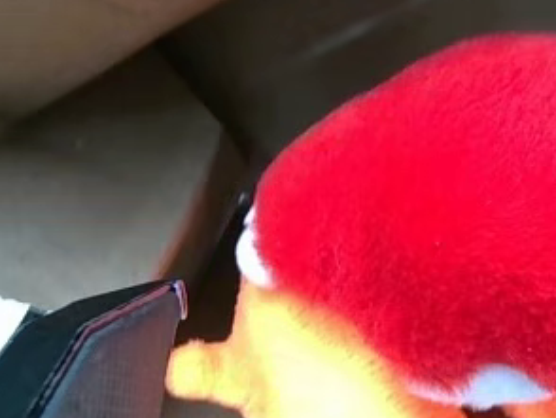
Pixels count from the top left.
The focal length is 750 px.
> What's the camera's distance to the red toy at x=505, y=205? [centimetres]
9.6
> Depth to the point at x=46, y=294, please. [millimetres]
160
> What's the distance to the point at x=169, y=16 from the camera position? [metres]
0.135
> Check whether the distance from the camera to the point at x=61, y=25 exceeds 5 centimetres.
Yes.
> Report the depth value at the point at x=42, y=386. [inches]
2.7
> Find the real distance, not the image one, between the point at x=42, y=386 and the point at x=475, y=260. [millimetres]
55
